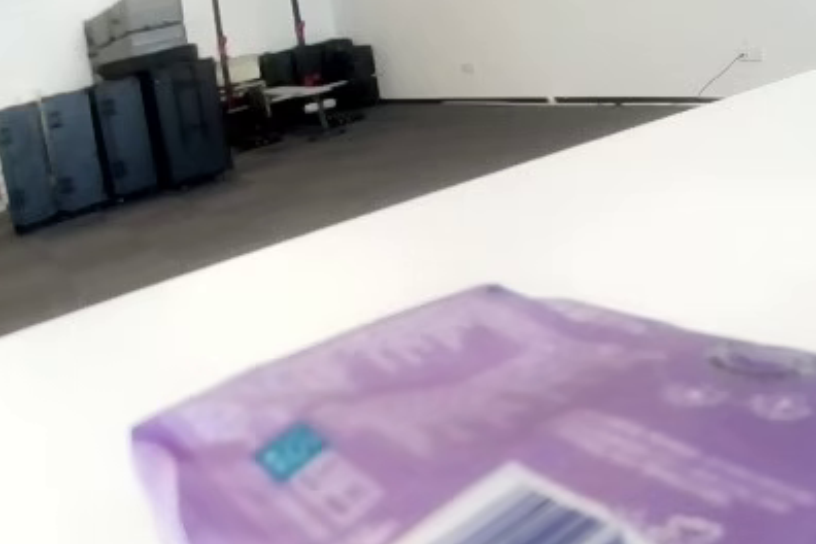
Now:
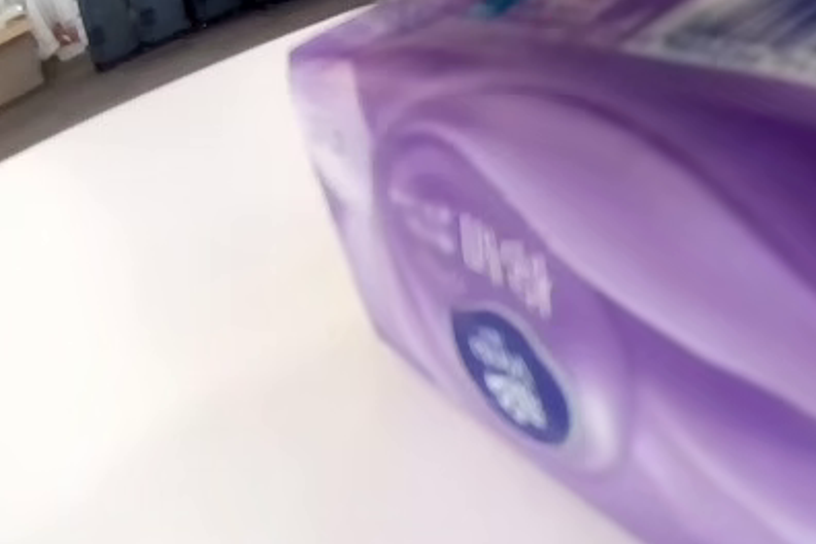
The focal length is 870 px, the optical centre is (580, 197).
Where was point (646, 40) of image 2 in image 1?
out of view
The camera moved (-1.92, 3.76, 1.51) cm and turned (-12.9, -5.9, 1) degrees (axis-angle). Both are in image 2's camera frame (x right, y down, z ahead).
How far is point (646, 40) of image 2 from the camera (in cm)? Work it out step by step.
In image 1: out of view, so can't triangulate
Estimated depth ≈ 8.4 cm
